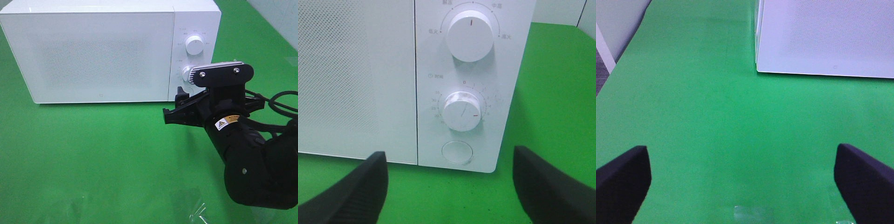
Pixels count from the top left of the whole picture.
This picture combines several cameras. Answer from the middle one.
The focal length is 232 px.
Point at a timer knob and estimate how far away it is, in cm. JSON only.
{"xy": [460, 110], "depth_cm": 21.6}
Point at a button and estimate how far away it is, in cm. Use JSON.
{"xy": [457, 152], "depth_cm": 26.7}
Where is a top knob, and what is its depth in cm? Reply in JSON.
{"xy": [470, 35], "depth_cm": 17.9}
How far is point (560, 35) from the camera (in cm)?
82.5
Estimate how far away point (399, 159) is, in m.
0.284
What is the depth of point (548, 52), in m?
0.677
